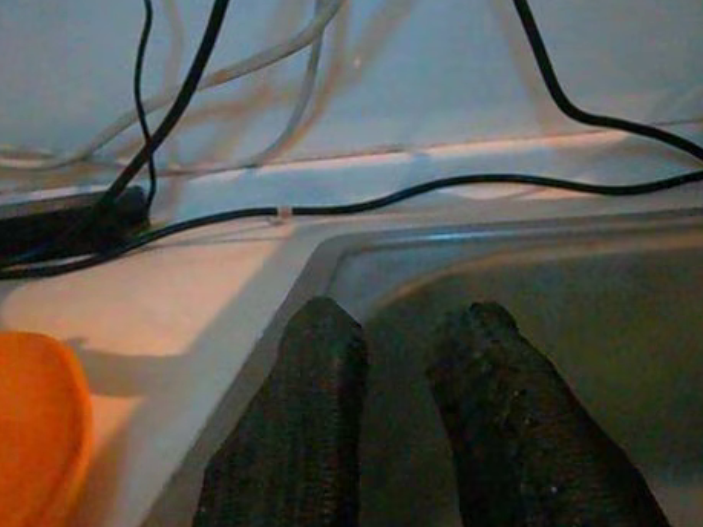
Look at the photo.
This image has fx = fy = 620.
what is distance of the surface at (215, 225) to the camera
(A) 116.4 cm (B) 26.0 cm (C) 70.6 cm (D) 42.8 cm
D
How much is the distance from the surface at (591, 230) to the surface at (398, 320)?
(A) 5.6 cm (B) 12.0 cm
B
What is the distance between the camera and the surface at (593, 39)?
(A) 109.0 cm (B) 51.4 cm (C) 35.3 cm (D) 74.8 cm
C
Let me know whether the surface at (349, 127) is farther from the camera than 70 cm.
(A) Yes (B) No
B
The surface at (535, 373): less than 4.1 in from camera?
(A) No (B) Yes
B
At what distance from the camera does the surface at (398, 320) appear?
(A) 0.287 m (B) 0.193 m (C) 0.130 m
A
